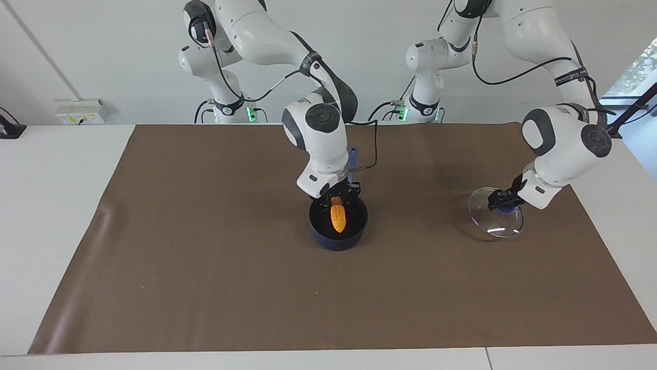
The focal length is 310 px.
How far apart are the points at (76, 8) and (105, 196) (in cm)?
103.0
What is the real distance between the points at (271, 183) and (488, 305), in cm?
74.2
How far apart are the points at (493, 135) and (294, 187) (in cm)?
79.3
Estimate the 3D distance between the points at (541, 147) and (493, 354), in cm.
51.4
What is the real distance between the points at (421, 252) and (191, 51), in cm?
98.5
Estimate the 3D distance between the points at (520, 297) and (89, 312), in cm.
115.2
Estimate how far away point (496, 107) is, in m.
2.047
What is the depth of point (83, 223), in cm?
96.8
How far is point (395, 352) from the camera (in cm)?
77.8
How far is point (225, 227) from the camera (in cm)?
97.0
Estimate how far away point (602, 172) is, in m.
1.138
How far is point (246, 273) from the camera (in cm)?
88.7
